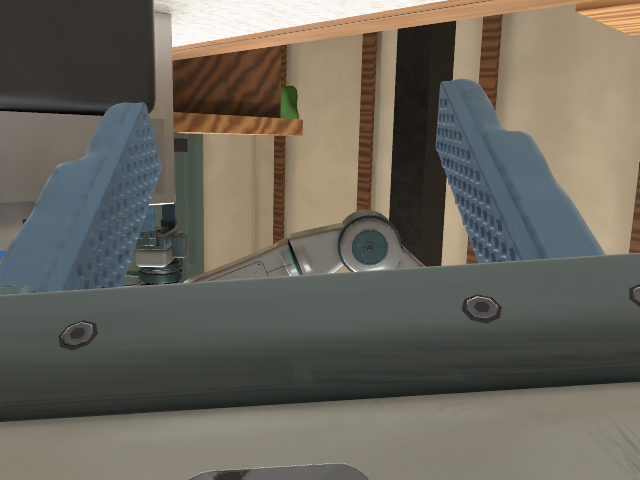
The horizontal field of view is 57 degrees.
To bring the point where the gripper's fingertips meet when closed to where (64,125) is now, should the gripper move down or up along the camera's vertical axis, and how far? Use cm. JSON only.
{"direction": "up", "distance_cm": 2.2}

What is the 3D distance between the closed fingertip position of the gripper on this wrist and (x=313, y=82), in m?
4.323

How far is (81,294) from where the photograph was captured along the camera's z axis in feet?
0.259

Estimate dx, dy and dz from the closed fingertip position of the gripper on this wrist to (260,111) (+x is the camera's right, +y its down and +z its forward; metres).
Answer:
(-0.138, -0.282, 1.266)

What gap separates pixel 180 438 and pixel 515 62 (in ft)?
11.472

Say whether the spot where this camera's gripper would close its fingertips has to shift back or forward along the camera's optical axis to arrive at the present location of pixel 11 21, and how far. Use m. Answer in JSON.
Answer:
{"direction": "forward", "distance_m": 0.093}

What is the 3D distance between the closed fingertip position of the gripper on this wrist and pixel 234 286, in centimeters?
9.1

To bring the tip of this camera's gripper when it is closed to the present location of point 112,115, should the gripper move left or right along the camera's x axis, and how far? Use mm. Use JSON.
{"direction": "left", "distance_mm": 46}

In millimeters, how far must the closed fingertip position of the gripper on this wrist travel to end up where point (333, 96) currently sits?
4168

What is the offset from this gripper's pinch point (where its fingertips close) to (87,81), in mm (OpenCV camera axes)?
(-105, -44, 119)

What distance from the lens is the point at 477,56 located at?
3.384 metres

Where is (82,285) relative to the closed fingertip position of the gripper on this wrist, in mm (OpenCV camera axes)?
(-37, 40, -53)

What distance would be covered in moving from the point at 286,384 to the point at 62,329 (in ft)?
0.100

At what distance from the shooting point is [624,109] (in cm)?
286.4

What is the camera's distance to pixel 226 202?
4745 mm

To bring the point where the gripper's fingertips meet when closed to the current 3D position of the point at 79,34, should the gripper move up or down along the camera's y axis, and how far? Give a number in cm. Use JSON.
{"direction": "up", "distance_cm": 6.5}

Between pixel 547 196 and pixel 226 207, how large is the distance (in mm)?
4718

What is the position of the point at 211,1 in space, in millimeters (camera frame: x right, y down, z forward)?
(-82, -180, 442)

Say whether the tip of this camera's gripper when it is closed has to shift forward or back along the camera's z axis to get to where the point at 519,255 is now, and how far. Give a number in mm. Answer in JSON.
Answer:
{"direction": "back", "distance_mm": 61}

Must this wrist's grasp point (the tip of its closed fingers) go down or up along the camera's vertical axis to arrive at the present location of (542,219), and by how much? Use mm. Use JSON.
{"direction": "down", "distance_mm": 28}
